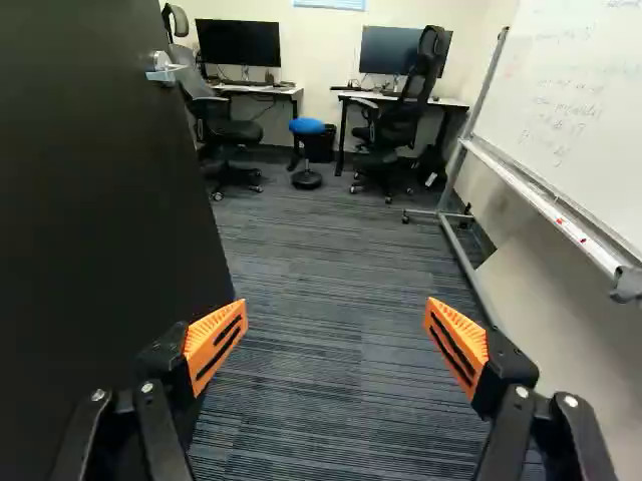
the monitor at <235, 42> overall length - 0.80 meters.
which nearer the white whiteboard at <563, 107> or the monitor at <235, 42> - The white whiteboard.
the dark bin at <324, 152> depth value - 2.86 meters.
true distance the monitor at <235, 42> to the white whiteboard at <563, 107> - 2.74 meters.
